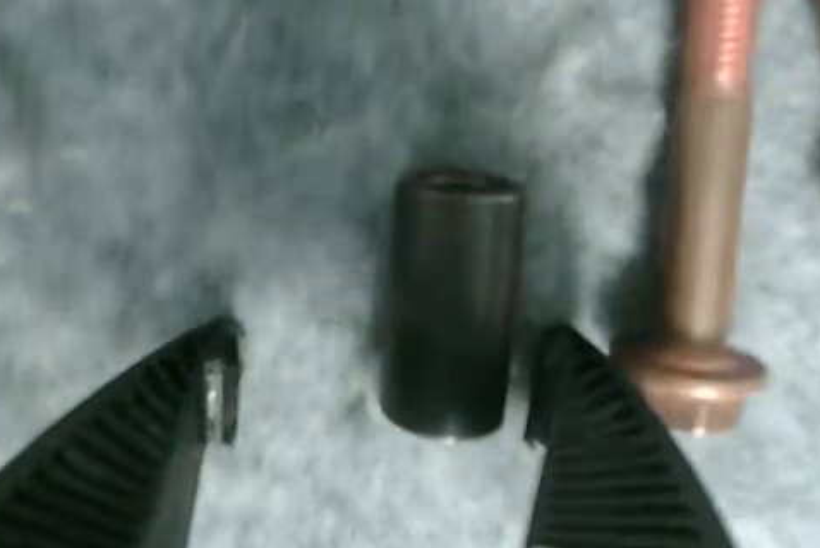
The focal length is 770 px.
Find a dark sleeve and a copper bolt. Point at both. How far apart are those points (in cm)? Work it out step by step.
Dark sleeve: at (452, 303), depth ≈ 10.1 cm
Copper bolt: at (707, 158), depth ≈ 10.2 cm
Difference across the image ≈ 3.8 cm
Depth difference = 10.2 - 10.1 = 0.1 cm
Straight-line distance = √(difference across the image² + depth difference²) = √(3.8² + 0.1²) = 3.8 cm
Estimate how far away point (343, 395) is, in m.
0.117
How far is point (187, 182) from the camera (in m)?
0.110
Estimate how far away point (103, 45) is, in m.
0.105
